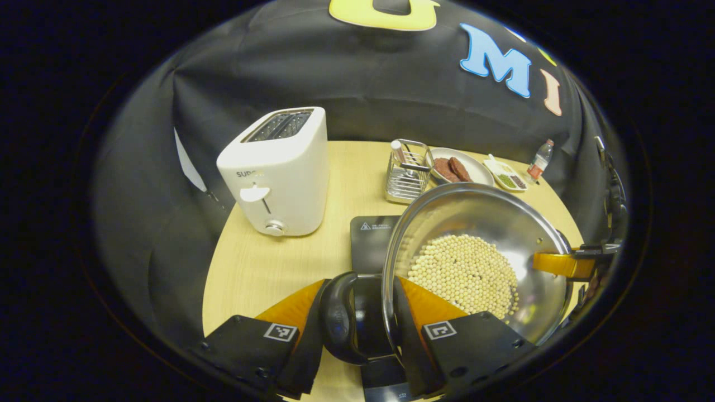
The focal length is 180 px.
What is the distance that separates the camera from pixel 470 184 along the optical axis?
19.9cm

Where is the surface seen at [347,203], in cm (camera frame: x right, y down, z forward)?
(-1.9, 0.2, 34.5)

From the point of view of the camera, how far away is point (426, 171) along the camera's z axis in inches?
11.41

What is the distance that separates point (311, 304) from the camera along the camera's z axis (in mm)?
100

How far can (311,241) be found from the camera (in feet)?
0.912

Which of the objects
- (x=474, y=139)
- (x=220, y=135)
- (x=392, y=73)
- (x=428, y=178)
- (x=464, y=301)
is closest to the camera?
(x=464, y=301)

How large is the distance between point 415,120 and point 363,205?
1.186 feet

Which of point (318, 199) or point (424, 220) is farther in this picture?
point (318, 199)

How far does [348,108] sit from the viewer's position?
44.3 centimetres

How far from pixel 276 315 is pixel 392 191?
307 mm

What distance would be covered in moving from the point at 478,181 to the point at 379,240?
39.4 cm

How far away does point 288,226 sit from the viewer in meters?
0.249

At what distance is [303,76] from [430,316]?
1.821 ft

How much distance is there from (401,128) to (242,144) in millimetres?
467

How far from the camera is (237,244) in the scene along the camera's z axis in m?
0.256

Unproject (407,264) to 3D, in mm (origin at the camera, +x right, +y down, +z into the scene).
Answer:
(59, 81, 190)

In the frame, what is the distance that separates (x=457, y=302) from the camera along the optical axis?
15.3cm

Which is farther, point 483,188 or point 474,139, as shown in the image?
point 474,139

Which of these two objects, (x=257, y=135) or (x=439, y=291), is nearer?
(x=439, y=291)

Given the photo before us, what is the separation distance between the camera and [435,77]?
1.168 ft

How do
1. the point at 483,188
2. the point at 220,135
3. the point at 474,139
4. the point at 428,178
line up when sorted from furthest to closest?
the point at 474,139 > the point at 220,135 > the point at 428,178 > the point at 483,188

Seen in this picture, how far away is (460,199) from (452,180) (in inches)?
8.94

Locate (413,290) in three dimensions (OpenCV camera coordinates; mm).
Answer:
(42, 74, 113)
